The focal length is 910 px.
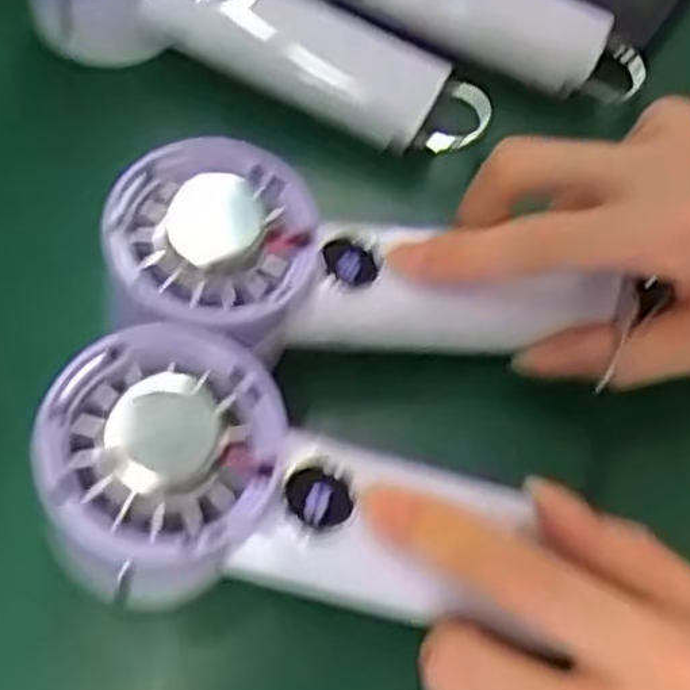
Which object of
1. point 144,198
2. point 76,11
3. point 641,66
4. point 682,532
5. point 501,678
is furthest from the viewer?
point 641,66

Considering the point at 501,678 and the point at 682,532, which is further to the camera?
the point at 682,532

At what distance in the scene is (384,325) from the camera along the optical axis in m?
0.293

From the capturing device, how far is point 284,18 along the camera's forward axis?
347mm

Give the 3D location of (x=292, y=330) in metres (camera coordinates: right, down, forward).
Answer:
(-0.016, -0.005, 0.284)

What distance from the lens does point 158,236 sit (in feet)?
0.862

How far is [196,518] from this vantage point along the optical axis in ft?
0.763

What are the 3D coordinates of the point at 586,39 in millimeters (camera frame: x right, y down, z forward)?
(99, -126, 372)

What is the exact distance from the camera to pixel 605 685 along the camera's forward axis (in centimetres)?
22.0

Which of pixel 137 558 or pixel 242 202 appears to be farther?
pixel 242 202

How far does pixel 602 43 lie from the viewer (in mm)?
373

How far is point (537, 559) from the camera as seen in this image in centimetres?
23.3

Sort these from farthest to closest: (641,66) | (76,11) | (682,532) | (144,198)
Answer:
1. (641,66)
2. (76,11)
3. (682,532)
4. (144,198)

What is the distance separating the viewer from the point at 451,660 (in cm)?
23.0

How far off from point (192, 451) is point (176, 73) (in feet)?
0.691

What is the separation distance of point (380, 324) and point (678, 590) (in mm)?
115

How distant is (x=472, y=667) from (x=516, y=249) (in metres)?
0.122

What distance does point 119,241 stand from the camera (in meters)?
0.260

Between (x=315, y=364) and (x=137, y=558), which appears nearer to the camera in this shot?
(x=137, y=558)

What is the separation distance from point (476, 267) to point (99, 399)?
12.0 centimetres

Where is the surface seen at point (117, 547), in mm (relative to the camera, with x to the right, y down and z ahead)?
(-57, 50, 227)

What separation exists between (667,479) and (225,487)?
0.515 ft

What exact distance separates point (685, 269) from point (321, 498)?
0.414ft
